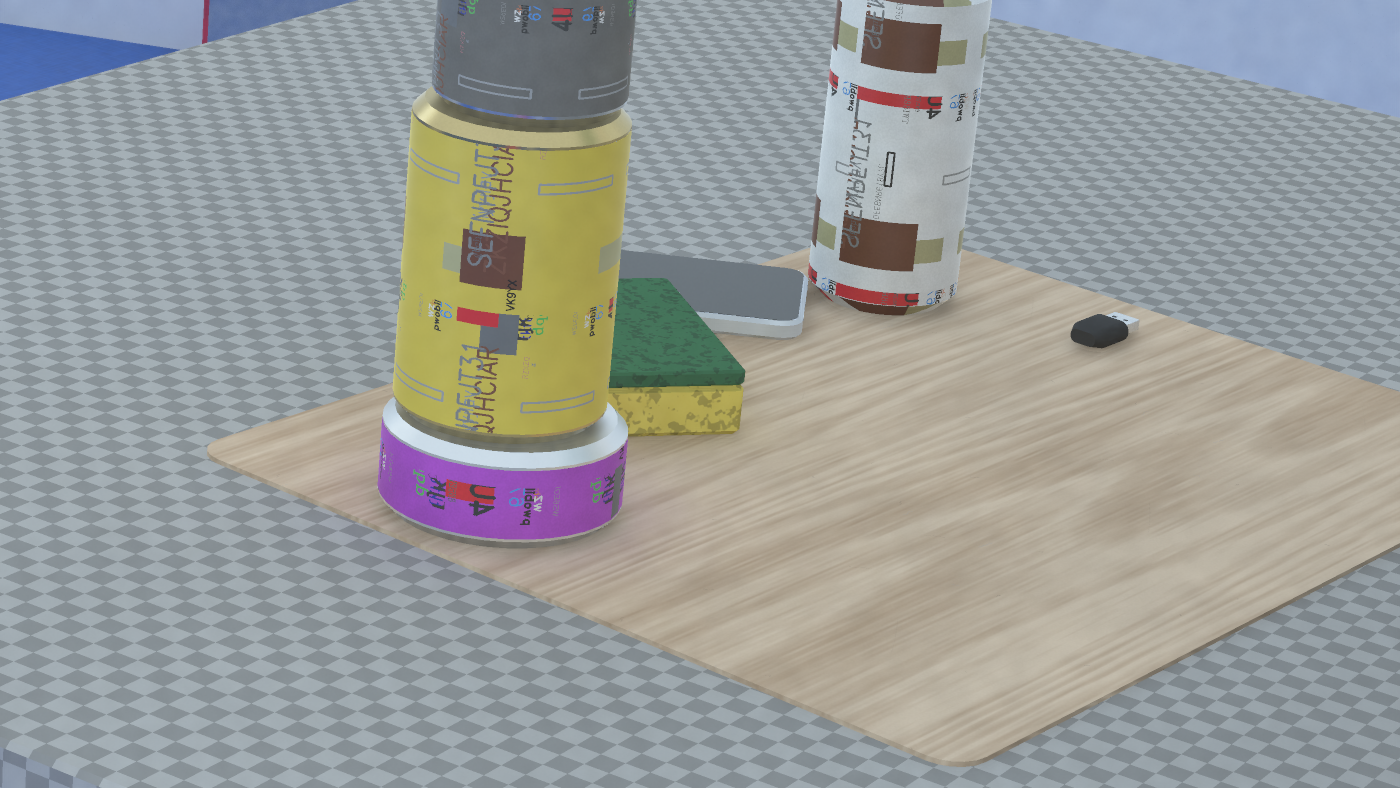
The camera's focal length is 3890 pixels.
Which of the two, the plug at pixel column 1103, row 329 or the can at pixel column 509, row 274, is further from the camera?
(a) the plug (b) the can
(a) the plug
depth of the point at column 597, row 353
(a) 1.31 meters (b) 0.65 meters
(a) 1.31 meters
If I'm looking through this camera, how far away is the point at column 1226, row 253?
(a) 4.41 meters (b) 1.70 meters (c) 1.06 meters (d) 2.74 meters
(b) 1.70 meters
